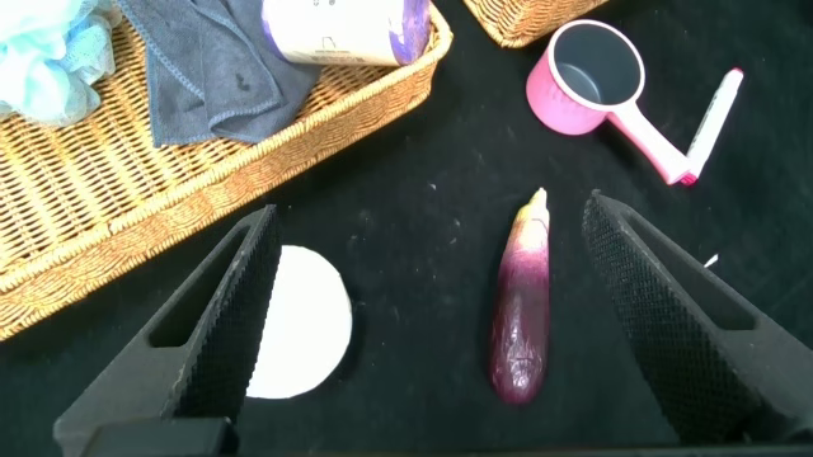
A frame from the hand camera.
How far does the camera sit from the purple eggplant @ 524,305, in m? Depth: 0.288 m.
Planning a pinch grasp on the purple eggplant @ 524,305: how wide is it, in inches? 1.4 in wide.
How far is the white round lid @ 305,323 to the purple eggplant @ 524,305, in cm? roughly 15.2 cm
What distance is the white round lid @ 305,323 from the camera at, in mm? Close to 279 mm.
